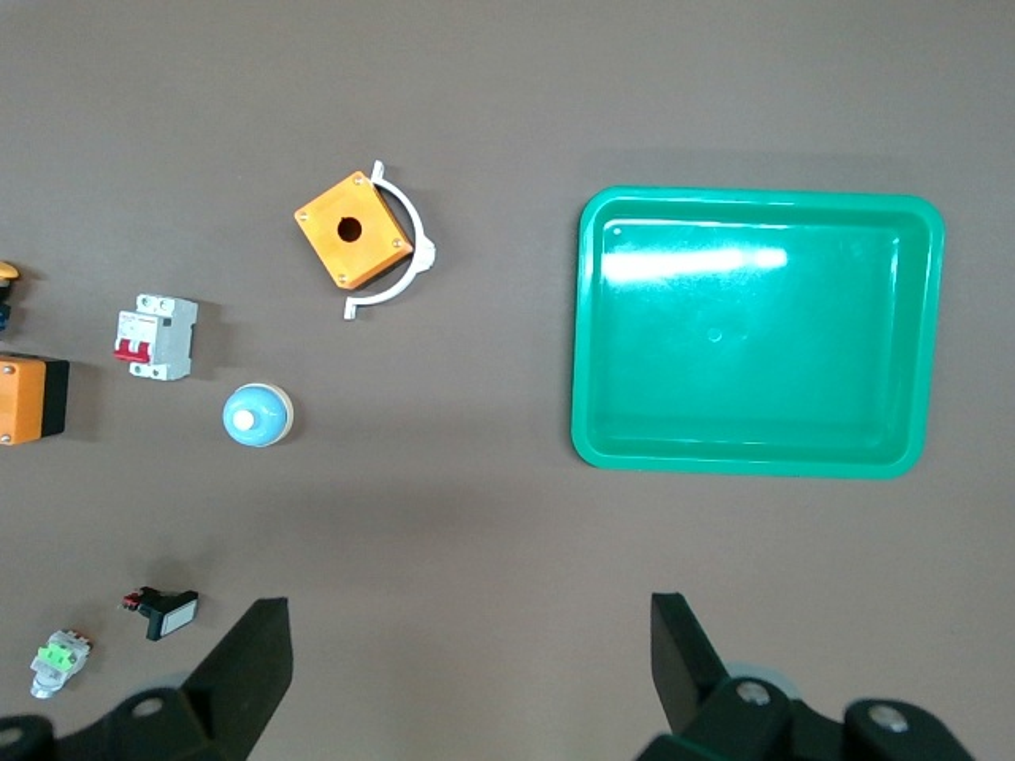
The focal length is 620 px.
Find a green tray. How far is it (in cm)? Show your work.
Pixel: (755, 325)
Opposite edges: (576, 325), (932, 339)
Apparent size = √((932 − 576)² + (339 − 325)²) = 356 px
Physical size ≈ 33.0 cm
Depth = focal length × physical size ÷ apparent size = 620 × 33.0 ÷ 356 = 57.5 cm
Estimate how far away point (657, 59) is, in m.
0.569
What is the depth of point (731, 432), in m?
0.600
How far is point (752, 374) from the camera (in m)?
0.594
